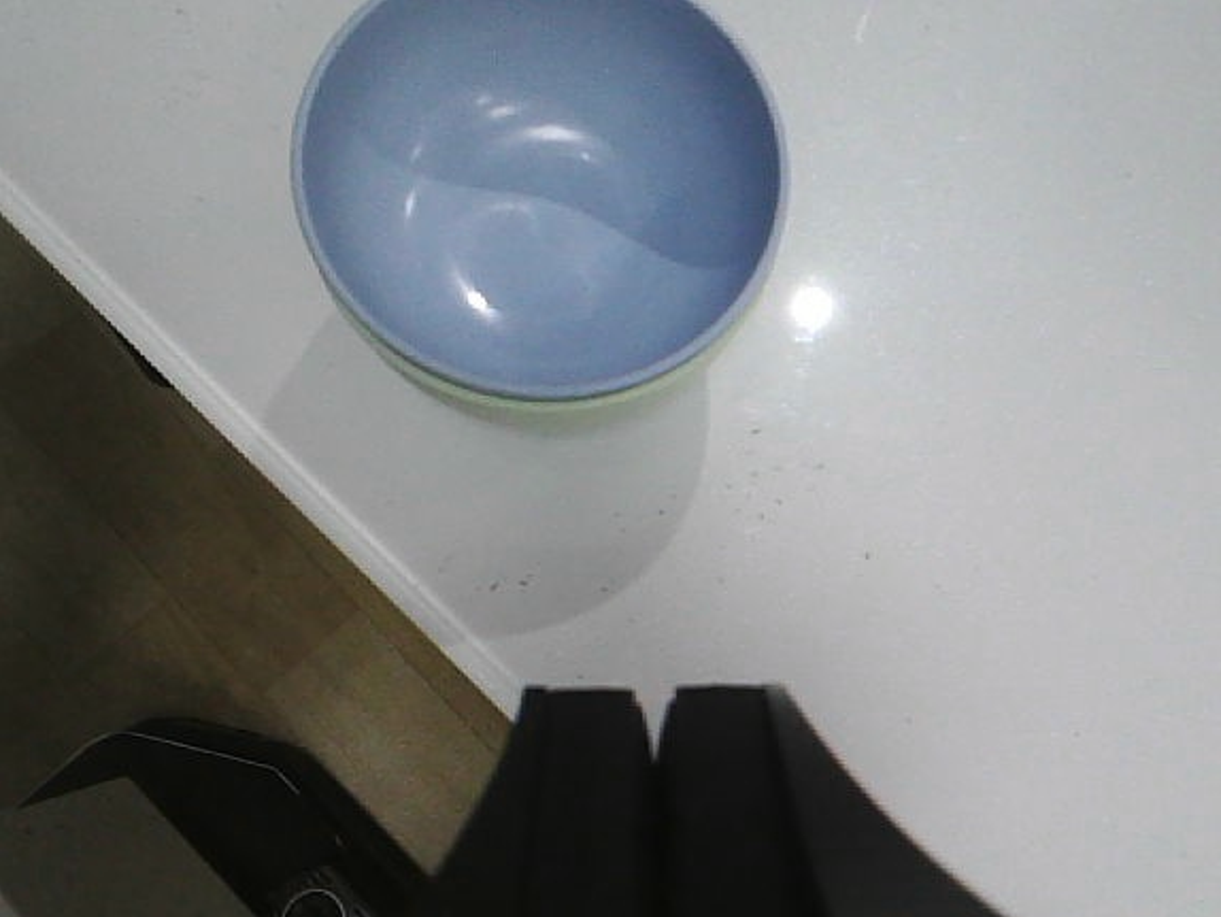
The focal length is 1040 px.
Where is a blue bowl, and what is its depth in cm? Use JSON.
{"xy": [541, 179], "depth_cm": 34.9}
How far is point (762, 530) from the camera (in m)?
0.332
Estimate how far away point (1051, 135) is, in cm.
39.7
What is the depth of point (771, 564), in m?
0.328
